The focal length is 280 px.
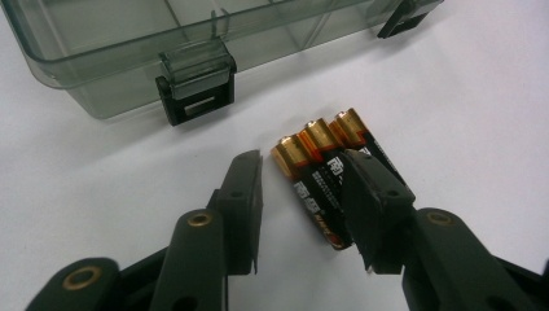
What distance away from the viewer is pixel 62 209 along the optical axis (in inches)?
3.78

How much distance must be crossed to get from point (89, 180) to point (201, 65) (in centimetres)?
5.8

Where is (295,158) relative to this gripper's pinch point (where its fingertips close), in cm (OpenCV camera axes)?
(-0.1, -0.6, 0.0)

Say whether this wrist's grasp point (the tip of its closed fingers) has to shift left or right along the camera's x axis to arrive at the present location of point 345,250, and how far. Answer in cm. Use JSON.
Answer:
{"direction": "right", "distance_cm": 2.1}

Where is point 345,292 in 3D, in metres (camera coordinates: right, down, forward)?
(0.029, 0.057, 0.116)

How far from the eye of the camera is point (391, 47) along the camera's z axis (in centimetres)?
15.9

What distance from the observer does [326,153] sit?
118mm

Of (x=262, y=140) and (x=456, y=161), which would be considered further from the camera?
(x=456, y=161)

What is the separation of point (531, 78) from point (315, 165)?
0.18m

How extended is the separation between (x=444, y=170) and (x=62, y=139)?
0.17 m

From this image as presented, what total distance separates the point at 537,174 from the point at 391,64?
0.11 metres

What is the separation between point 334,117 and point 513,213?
116mm

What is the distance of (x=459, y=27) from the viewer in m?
0.18

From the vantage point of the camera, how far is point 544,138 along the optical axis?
17.7 centimetres

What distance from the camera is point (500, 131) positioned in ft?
0.55

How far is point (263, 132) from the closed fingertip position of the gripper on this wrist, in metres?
0.03

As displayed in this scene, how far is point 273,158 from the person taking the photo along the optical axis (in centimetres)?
12.2

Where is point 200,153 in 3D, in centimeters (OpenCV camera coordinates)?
(-3.0, -0.1, 11.4)

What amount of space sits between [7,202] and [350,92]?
0.14 meters

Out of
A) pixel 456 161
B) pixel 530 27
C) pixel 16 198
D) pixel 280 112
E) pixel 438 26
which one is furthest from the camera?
pixel 530 27

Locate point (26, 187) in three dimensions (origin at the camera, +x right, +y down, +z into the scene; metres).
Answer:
(-0.084, 0.011, 0.095)

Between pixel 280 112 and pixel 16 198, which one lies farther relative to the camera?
pixel 280 112

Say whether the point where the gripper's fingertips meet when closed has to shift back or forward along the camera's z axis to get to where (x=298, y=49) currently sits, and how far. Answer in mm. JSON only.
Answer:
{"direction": "forward", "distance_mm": 22}

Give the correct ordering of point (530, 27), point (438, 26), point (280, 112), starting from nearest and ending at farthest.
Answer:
1. point (280, 112)
2. point (438, 26)
3. point (530, 27)

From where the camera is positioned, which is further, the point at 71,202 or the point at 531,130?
the point at 531,130

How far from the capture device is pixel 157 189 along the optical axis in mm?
106

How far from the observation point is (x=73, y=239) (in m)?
0.10
